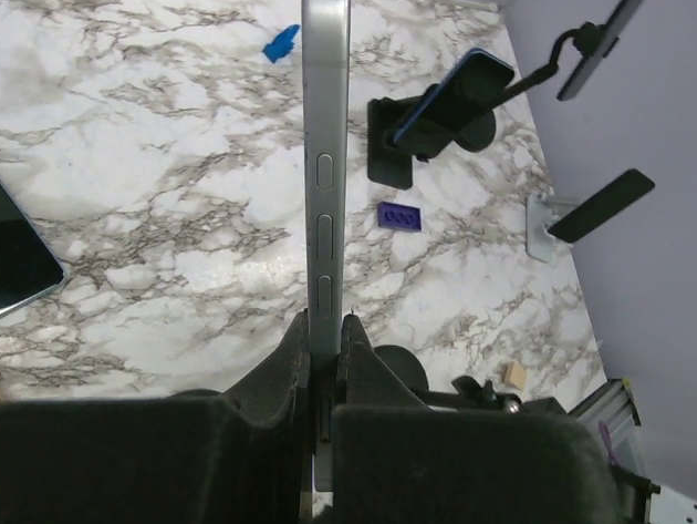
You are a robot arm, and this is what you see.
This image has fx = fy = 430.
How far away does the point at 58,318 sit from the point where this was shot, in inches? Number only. 13.7
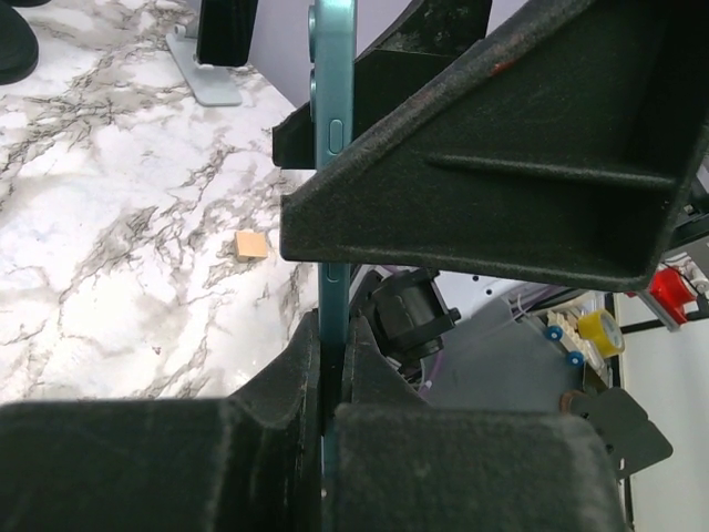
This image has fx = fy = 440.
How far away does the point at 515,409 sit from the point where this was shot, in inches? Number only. 26.1
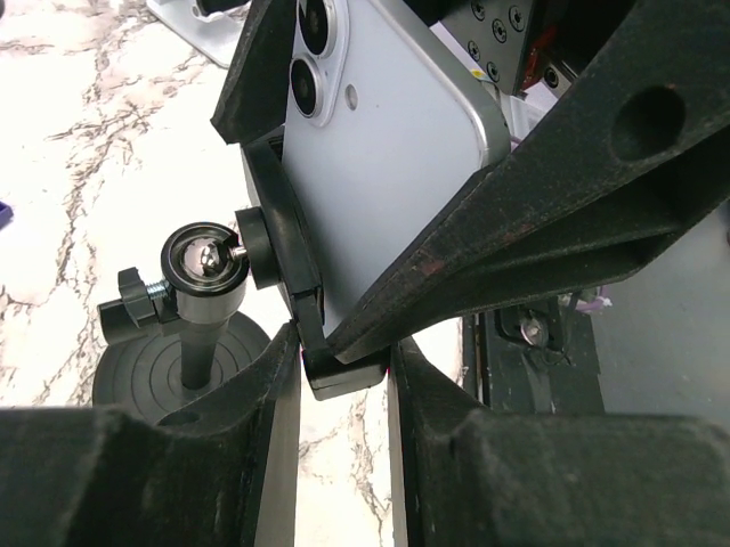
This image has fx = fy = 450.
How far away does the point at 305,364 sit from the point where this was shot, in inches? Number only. 4.7
